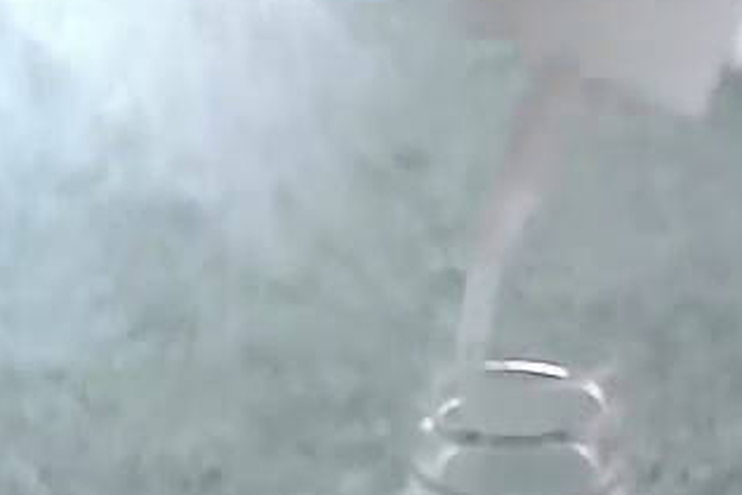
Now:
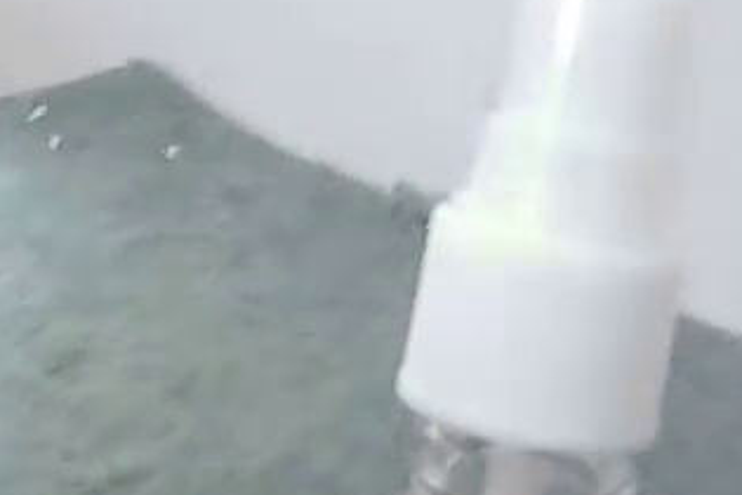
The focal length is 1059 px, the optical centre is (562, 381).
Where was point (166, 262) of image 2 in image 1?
[514, 83]
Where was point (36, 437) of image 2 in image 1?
[379, 221]
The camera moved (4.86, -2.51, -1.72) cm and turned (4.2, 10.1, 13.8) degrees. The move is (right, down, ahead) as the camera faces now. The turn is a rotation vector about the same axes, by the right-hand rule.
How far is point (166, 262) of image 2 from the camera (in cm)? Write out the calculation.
In image 1: (514, 83)
Lens distortion: small
Corrected for the turn = (514, 83) rotated by (-4.2, -10.1, -13.8) degrees = (266, 200)
Shift in x = 266 − 166 = 100 px
Pixels from centre = 266 − 562 = -296 px
Depth = (focal length × move right − pixels from centre × move ahead) / shift = (1059 × 4.86 − (-296) × (-1.72)) / 100 = (5146.74 − 509.12) / 100 = 4637.62 / 100 = 46.4 cm
